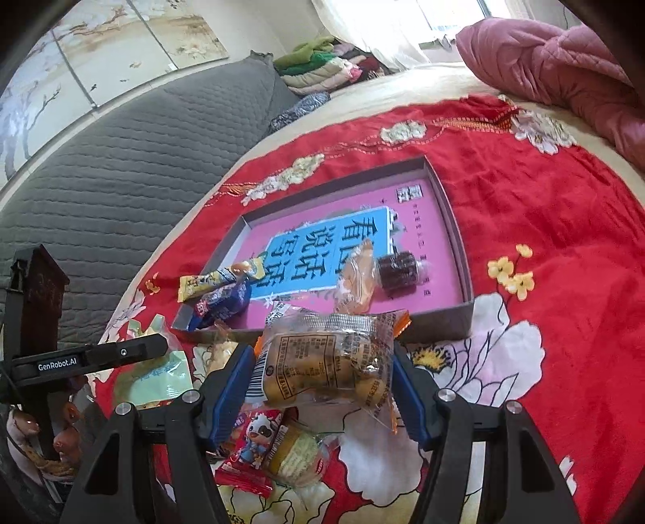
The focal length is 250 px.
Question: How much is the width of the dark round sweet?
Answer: The real width of the dark round sweet is roughly 28 millimetres.

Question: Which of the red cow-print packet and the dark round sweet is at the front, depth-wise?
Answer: From the camera's viewpoint, the closer of the red cow-print packet and the dark round sweet is the red cow-print packet.

